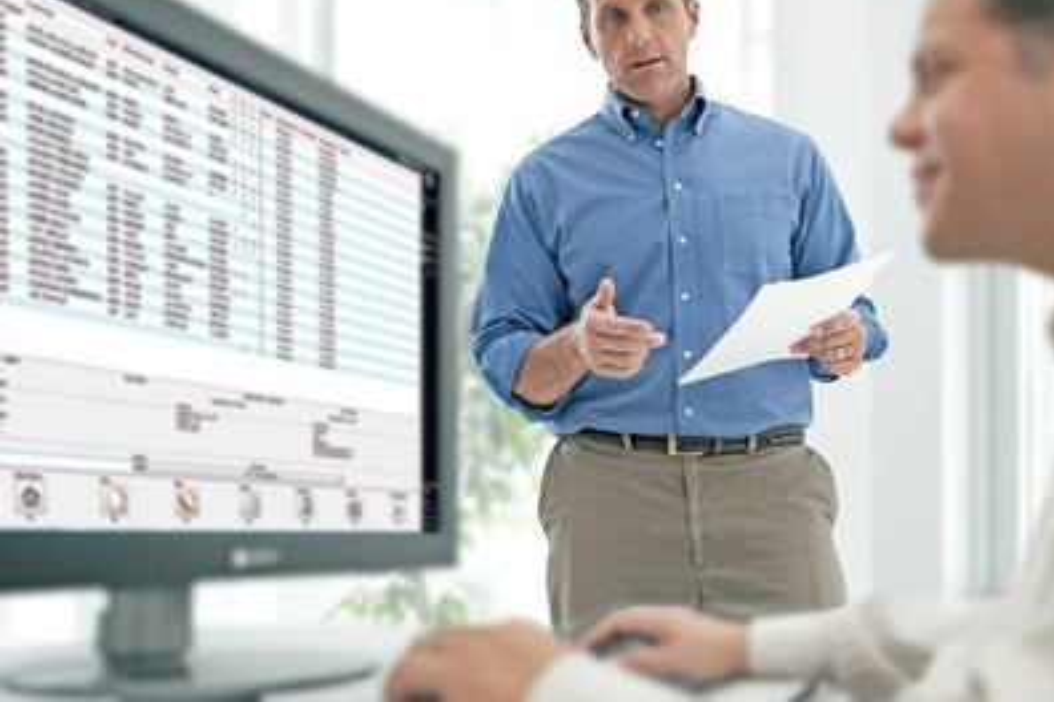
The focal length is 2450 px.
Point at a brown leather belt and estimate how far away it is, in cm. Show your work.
Pixel: (696, 442)
Opposite edges: (576, 437), (802, 442)
Size in pixels = sqrt((802 - 576)^2 + (442 - 437)^2) = 226 px
True size ≈ 32.6 cm
Distance from the camera = focal length * true size / size in pixels = 2450 * 32.6 / 226 = 353.4 cm
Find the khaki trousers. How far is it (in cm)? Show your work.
Pixel: (688, 533)
Opposite edges: (544, 530), (831, 533)
Size in pixels = sqrt((831 - 544)^2 + (533 - 530)^2) = 287 px
True size ≈ 41.5 cm
Distance from the camera = focal length * true size / size in pixels = 2450 * 41.5 / 287 = 354.3 cm
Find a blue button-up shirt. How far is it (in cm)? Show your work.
Pixel: (664, 261)
Opposite edges: (472, 331), (839, 198)
Size in pixels = sqrt((839 - 472)^2 + (331 - 198)^2) = 390 px
True size ≈ 58.1 cm
Distance from the camera = focal length * true size / size in pixels = 2450 * 58.1 / 390 = 365.0 cm
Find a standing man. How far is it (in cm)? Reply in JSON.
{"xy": [656, 307], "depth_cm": 360.1}
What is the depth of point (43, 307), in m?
2.130
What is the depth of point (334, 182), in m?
2.403
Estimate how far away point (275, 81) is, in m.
2.325
